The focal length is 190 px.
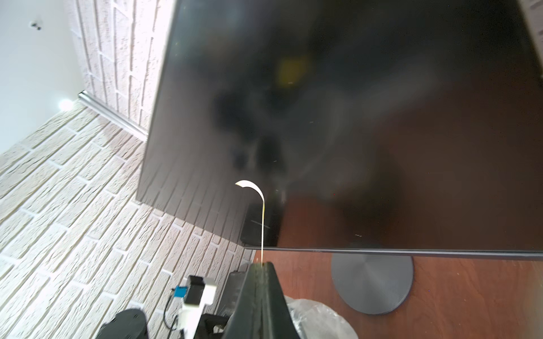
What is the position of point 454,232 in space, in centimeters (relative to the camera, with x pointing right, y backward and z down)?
(19.3, -19.2, 6.3)

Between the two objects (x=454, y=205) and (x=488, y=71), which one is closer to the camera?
(x=488, y=71)

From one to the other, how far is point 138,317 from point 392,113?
1.316ft

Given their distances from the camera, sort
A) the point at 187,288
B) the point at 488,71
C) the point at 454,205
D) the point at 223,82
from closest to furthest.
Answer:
the point at 488,71
the point at 223,82
the point at 454,205
the point at 187,288

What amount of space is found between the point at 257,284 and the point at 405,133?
0.384 feet

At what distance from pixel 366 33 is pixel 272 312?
111 mm

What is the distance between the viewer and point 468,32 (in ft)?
0.243

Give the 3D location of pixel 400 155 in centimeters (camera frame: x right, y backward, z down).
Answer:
(9.6, -13.2, -0.7)

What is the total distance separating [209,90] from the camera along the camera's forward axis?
0.440 feet

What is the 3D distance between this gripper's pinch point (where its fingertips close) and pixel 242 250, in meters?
0.956

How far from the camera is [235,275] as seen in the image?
0.837m

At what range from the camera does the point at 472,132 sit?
105 mm

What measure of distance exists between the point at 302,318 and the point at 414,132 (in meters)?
0.237

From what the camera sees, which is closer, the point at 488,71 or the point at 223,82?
the point at 488,71

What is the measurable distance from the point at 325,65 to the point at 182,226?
0.891 meters

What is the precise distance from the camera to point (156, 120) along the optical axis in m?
0.181

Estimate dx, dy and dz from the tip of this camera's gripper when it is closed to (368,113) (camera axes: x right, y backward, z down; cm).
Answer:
(6.3, -1.8, -8.0)

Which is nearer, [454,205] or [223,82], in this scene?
[223,82]

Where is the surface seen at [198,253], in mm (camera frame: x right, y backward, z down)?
(-285, -846, 363)

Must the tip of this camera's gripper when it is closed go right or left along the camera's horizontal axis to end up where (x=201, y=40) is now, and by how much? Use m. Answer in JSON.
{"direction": "left", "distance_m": 0.035}

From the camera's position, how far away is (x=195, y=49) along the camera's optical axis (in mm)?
112

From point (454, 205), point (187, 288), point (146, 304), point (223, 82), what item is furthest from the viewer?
point (146, 304)

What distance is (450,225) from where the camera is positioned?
0.184 metres

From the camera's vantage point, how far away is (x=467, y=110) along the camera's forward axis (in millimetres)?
97

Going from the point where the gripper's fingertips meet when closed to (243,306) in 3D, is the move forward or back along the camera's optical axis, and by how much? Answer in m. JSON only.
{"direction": "back", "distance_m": 0.033}

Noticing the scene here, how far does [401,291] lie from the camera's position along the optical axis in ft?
1.237

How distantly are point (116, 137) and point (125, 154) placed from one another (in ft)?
0.260
